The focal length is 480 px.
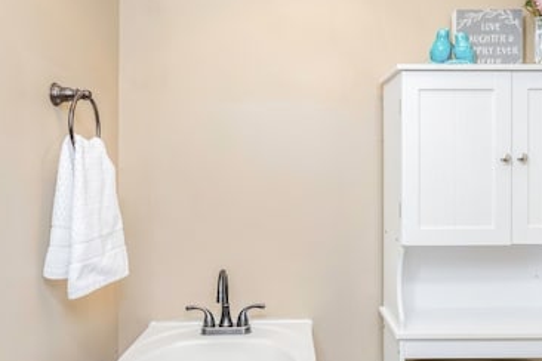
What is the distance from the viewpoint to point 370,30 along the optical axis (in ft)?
5.46

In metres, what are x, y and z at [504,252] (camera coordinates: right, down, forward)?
(0.80, 0.24, 1.63)

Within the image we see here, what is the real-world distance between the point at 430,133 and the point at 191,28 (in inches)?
35.1

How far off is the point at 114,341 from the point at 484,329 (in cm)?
122

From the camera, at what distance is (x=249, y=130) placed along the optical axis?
1695 mm

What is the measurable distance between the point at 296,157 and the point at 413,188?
452mm

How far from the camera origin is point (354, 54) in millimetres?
1671

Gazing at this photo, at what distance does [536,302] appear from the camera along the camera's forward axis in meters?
1.62

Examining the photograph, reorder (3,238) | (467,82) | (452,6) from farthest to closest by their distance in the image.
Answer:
(452,6), (467,82), (3,238)

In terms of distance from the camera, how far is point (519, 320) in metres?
1.49

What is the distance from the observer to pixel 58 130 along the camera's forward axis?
1.30m

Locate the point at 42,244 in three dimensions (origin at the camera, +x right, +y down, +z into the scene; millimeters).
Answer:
(-564, 158, 1228)

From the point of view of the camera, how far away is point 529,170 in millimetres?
1384

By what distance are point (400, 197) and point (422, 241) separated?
14 cm

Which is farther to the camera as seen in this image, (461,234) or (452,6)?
(452,6)

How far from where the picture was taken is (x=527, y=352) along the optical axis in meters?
1.41

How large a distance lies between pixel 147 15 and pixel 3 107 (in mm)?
767

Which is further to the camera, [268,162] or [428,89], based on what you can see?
[268,162]

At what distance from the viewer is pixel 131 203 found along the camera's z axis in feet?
5.64

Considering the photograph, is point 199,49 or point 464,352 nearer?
point 464,352

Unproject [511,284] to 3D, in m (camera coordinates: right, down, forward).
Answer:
(0.82, 0.35, 1.63)

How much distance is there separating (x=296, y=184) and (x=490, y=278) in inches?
29.0

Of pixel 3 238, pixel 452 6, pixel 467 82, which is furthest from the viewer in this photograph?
pixel 452 6
